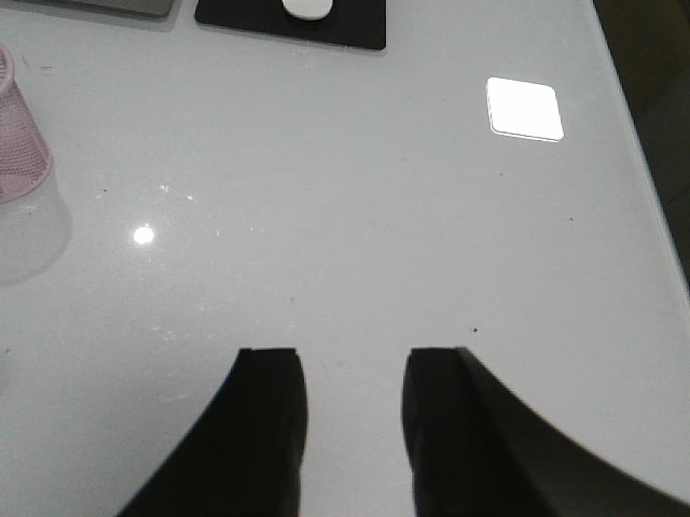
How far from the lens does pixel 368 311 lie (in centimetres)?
42.5

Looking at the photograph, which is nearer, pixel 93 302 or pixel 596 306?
pixel 93 302

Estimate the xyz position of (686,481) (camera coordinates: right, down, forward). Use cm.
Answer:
(25.4, 17.4, 39.3)

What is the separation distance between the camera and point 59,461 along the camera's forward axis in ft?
1.118

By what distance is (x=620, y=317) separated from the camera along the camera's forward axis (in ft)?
1.501

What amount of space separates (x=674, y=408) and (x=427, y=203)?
0.257 metres

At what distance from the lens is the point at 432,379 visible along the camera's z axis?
3.91 inches

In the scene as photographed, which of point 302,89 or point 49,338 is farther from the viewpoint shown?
point 302,89

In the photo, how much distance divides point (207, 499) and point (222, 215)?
1.291ft

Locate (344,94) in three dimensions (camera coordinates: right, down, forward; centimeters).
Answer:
(0.3, -15.6, 54.5)

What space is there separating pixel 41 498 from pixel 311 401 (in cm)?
17.7

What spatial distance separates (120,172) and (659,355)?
478 millimetres

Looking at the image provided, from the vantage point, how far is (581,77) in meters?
0.616

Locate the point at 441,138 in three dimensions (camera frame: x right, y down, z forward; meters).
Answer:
(0.100, -0.108, 0.534)

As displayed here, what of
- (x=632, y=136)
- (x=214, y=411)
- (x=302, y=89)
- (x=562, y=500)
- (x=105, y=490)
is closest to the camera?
(x=562, y=500)

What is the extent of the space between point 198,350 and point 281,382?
310 mm

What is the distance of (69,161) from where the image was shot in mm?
455

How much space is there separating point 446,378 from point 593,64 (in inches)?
25.38

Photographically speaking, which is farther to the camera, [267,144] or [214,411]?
[267,144]

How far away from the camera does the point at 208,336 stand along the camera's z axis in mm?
395

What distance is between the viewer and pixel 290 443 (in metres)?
0.090

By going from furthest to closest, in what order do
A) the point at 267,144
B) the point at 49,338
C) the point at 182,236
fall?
1. the point at 267,144
2. the point at 182,236
3. the point at 49,338

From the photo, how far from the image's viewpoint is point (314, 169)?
490mm
